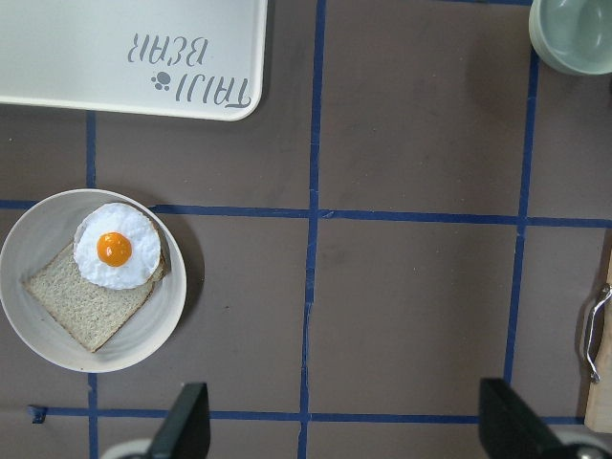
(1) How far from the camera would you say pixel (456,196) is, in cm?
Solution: 49.9 centimetres
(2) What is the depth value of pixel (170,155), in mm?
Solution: 487 millimetres
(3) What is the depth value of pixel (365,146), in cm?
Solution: 49.1 centimetres
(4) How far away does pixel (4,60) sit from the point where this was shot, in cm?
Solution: 47.0 centimetres
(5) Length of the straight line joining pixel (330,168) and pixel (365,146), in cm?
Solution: 4.6 centimetres
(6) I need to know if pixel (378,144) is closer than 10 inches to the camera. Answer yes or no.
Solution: no
